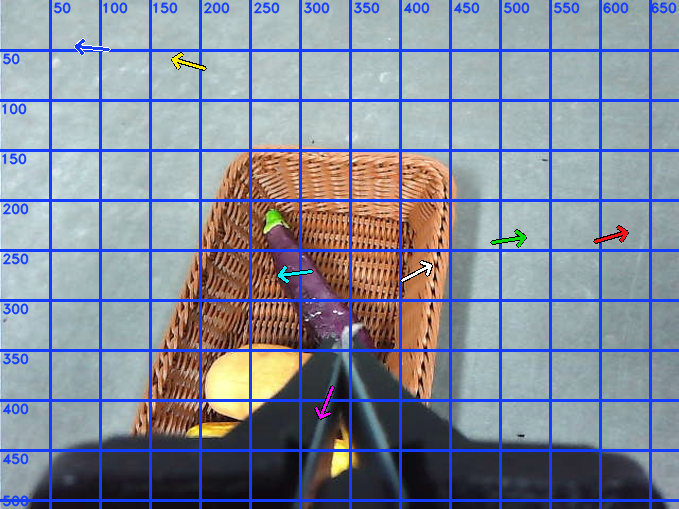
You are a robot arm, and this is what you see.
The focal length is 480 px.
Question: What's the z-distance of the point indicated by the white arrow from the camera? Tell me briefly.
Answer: The point indicated by the white arrow sits about 0.349 m away.

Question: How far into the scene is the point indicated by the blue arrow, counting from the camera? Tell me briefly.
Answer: Roughly 0.607 m from the viewpoint.

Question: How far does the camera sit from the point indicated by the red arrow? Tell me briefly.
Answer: Maybe 0.401 m.

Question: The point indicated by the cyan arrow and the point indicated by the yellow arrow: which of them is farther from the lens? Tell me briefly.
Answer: It would be the point indicated by the yellow arrow.

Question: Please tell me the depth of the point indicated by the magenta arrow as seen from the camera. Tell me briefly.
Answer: Roughly 0.086 m.

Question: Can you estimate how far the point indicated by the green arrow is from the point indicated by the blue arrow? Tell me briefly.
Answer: Around 0.586 m, point to point.

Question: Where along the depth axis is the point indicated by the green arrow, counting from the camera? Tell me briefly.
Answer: About 0.412 m from the camera.

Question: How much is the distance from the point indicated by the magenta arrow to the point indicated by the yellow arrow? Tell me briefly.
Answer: Around 0.586 m, point to point.

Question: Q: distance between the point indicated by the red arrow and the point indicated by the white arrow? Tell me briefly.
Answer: That's roughly 0.181 m.

